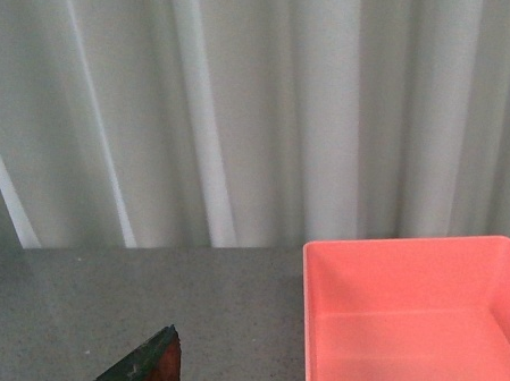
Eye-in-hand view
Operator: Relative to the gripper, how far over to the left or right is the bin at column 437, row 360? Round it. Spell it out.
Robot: Right twelve centimetres
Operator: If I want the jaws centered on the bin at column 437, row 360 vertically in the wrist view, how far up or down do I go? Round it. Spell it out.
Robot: Down twenty-nine centimetres
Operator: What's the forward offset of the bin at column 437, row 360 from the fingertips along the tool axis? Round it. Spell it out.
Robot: Twenty-nine centimetres
